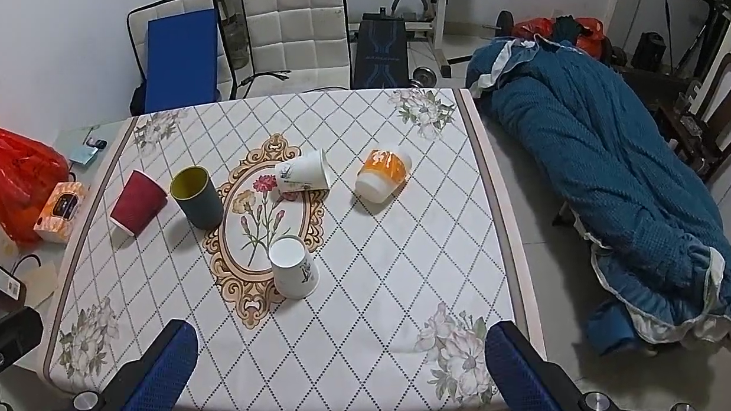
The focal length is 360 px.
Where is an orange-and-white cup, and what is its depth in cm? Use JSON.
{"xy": [382, 173], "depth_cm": 60.4}
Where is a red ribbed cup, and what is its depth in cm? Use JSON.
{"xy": [137, 202], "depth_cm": 61.7}
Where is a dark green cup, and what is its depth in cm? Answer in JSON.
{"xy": [196, 198], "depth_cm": 55.8}
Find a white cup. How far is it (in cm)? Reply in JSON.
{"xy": [304, 172], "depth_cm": 62.7}
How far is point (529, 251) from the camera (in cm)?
138.8
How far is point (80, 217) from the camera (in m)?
0.675
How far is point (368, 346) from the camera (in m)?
0.508
